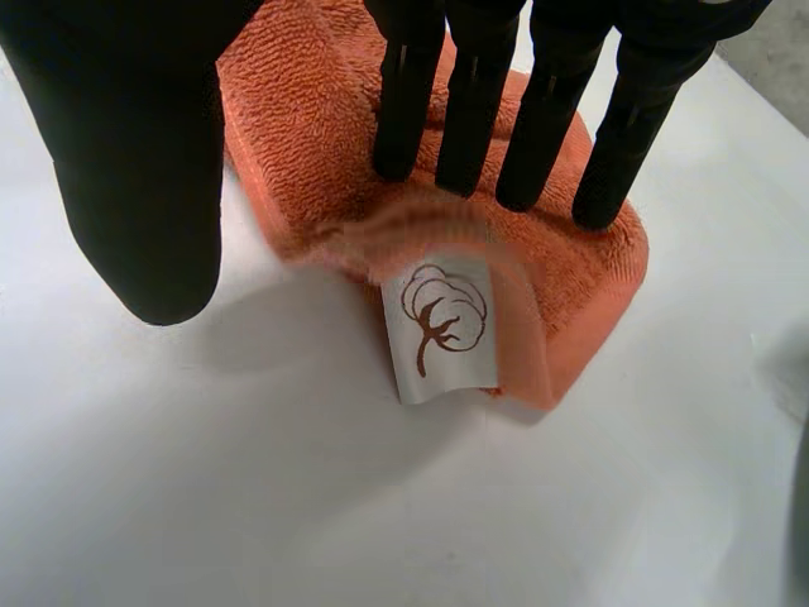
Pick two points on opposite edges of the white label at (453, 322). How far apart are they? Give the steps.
Physical size ≈ 3.7 cm
Edge pixels: (388, 335), (494, 315)
Size in the image = sqrt((494 - 388)^2 + (335 - 315)^2) = 108 px
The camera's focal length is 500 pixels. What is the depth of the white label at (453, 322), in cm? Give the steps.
Depth = focal length * physical size / size in the image = 500 * 3.7 / 108 = 17.1 cm
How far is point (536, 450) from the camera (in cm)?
17.4
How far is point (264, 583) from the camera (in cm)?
12.9
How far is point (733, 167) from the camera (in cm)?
36.1
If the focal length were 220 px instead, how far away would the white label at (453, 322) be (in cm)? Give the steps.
Depth = focal length * physical size / size in the image = 220 * 3.7 / 108 = 7.5 cm
